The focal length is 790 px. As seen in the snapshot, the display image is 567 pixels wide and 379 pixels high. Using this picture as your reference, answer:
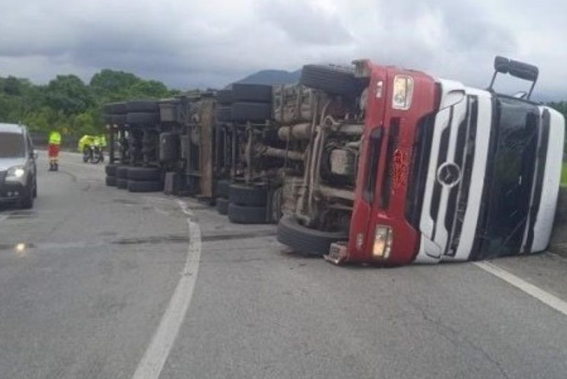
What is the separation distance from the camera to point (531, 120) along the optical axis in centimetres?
864

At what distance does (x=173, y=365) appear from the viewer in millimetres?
5124

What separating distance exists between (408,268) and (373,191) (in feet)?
3.07

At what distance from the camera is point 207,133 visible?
1610cm

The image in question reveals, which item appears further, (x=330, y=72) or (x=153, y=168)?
(x=153, y=168)

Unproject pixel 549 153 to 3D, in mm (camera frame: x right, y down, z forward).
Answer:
(2986, -403, 8780)

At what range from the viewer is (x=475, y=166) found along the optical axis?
8.23 meters

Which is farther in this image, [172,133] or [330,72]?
[172,133]

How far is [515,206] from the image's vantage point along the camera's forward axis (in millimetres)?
8633

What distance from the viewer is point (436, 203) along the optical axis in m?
8.18

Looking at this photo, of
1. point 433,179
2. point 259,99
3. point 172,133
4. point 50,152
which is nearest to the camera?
point 433,179

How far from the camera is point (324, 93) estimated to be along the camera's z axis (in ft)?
31.2

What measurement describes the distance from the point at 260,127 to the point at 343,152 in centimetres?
458

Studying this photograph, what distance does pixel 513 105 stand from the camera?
28.3 feet

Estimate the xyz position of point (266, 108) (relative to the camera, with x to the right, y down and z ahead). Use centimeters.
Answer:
(-28, -131, 1275)

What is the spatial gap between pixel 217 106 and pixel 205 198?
2497 millimetres

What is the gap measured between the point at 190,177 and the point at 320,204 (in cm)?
921

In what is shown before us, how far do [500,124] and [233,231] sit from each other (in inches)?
198

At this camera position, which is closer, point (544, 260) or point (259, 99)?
point (544, 260)

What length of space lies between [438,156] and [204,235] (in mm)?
4632

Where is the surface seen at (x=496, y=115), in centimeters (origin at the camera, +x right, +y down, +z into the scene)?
(226, -79, 832)

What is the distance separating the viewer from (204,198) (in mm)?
16609

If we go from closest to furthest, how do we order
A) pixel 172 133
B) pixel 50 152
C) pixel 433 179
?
pixel 433 179 → pixel 172 133 → pixel 50 152
